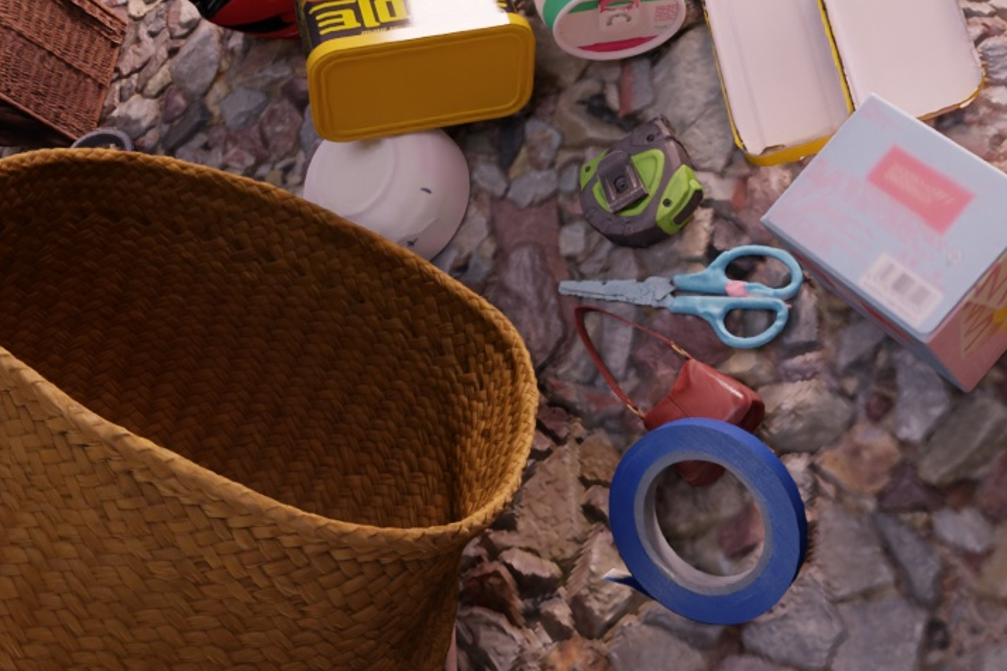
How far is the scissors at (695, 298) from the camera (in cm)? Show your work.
Edges: (559, 293), (783, 250)
True span across the line of sight ≈ 12.1 cm
Span in pixels = √((783 - 559)² + (293 - 250)²) = 228 px
Focal length ≈ 1290 px
Distance from the camera = focal length · true span / span in pixels = 1290 · 12.1 / 228 = 68.5 cm
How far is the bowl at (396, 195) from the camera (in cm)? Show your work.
Edges: (301, 192), (470, 192)
True span across the line of sight ≈ 10.3 cm
Span in pixels = 470 - 301 = 169 px
Distance from the camera = focal length · true span / span in pixels = 1290 · 10.3 / 169 = 78.6 cm
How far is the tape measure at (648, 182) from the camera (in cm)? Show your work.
Edges: (585, 218), (687, 154)
True span across the line of sight ≈ 6.6 cm
Span in pixels = √((687 - 585)² + (218 - 154)²) = 120 px
Distance from the camera = focal length · true span / span in pixels = 1290 · 6.6 / 120 = 71.0 cm
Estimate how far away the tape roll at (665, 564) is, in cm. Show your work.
Edges: (707, 418), (707, 624)
True span across the line of sight ≈ 9.7 cm
Span in pixels = 624 - 418 = 206 px
Distance from the camera = focal length · true span / span in pixels = 1290 · 9.7 / 206 = 60.7 cm
